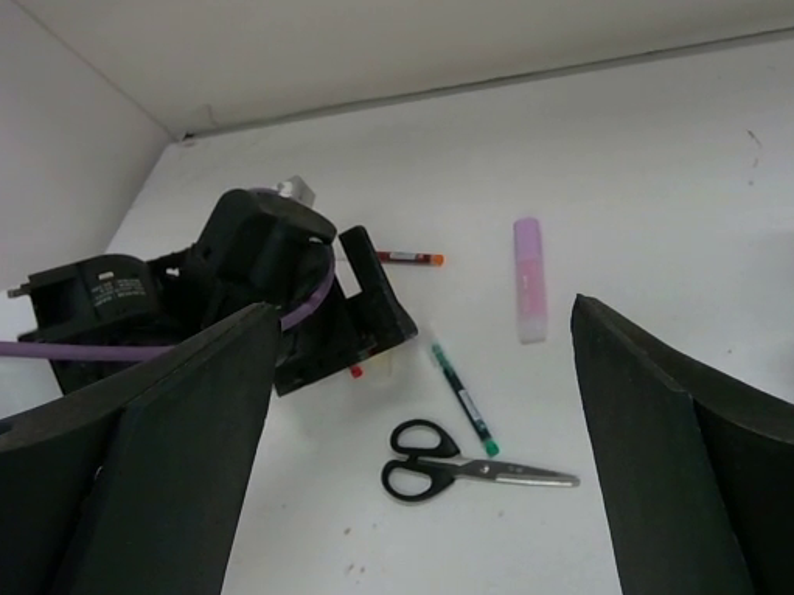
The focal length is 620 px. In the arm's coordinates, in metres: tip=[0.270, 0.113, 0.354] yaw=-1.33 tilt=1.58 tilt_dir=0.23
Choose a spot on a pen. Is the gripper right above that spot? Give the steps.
Pen: pixel (459, 389)
Spot straight below the gripper: (657, 582)
Gap right in the picture ≈ -0.126 m
Gap up in the picture ≈ 0.153 m
Picture right, in the arm's axes = (cos(yaw), sin(yaw)) = (cos(-1.33), sin(-1.33)) = (0.238, -0.971)
Picture up, in the arm's axes = (-sin(yaw), cos(yaw)) = (0.971, 0.238)
Move = gap right × picture right + gap up × picture up = -0.126 × (0.238, -0.971) + 0.153 × (0.971, 0.238) = (0.119, 0.159) m
Goal = tip + move = (0.270, 0.113) + (0.119, 0.159) = (0.389, 0.272) m
Length of the move = √(0.119² + 0.159²) = 0.199 m
Lined up (within 0.02 m)? 0.199 ≥ 0.02, so no
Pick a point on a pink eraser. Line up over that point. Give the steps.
Pink eraser: pixel (530, 285)
Spot straight below the gripper: (657, 582)
Gap right in the picture ≈ -0.054 m
Gap up in the picture ≈ 0.230 m
Picture right, in the arm's axes = (cos(yaw), sin(yaw)) = (cos(-1.33), sin(-1.33)) = (0.238, -0.971)
Picture up, in the arm's axes = (-sin(yaw), cos(yaw)) = (0.971, 0.238)
Move = gap right × picture right + gap up × picture up = -0.054 × (0.238, -0.971) + 0.230 × (0.971, 0.238) = (0.210, 0.107) m
Goal = tip + move = (0.270, 0.113) + (0.210, 0.107) = (0.480, 0.220) m
Length of the move = √(0.210² + 0.107²) = 0.236 m
Lined up before the move (within 0.02 m)? 0.236 ≥ 0.02, so no
